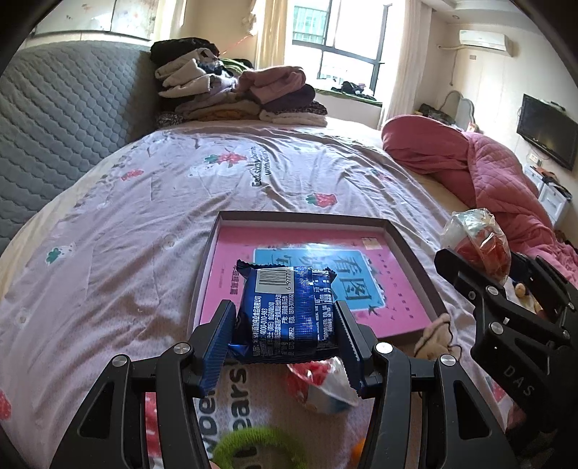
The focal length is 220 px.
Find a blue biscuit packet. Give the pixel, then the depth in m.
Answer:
(289, 313), 0.110 m

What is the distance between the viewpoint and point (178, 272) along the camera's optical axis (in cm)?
27.4

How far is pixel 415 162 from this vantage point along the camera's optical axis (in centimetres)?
72.9

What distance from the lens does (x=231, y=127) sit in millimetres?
778

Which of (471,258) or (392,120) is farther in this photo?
(392,120)

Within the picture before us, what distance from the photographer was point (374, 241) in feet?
1.210

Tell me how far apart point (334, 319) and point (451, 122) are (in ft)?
11.525

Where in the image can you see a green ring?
[261,447]

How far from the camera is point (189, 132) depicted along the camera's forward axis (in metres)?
0.744

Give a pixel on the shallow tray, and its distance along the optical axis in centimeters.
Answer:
[415,260], 30.3 centimeters

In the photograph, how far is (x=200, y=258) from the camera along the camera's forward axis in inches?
11.78

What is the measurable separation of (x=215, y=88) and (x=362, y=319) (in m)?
1.281

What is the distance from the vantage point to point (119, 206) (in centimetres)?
36.3

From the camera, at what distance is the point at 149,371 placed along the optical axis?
6.3 centimetres

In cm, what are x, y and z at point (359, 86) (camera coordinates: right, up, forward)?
(107.4, 232.4, 247.0)

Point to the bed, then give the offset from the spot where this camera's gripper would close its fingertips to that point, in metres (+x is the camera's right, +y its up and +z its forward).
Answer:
(143, 216), offset (-0.262, 0.092, 0.220)

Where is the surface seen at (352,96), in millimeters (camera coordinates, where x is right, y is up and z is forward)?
(847, 1923, 2276)

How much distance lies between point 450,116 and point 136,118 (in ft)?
12.098

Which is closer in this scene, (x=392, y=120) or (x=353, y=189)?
(x=353, y=189)

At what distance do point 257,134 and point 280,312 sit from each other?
0.812m

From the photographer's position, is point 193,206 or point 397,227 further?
point 397,227
